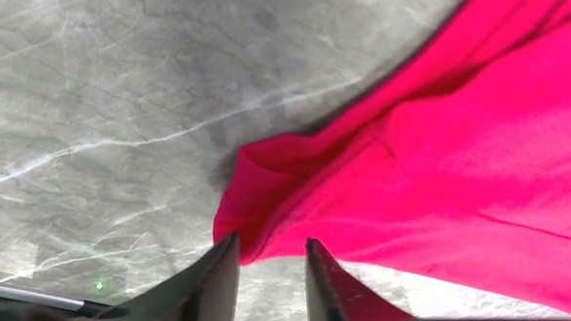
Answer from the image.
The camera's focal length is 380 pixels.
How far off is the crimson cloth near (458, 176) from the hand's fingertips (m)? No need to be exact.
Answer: Roughly 0.09 m.
